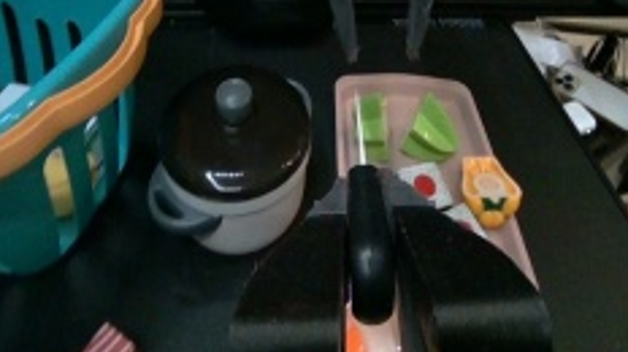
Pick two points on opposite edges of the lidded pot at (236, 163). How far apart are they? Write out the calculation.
Physical size ≈ 9.5 cm
Edge pixels: (160, 143), (303, 174)
Size in pixels = √((303 - 160)² + (174 - 143)²) = 146 px
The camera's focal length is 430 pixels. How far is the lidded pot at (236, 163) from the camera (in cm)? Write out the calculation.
Distance from the camera = focal length × physical size / size in pixels = 430 × 9.5 / 146 = 28.0 cm
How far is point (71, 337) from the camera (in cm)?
26.2
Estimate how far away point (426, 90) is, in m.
0.43
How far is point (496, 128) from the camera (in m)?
0.42
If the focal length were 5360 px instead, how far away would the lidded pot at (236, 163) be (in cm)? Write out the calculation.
Distance from the camera = focal length × physical size / size in pixels = 5360 × 9.5 / 146 = 348.8 cm
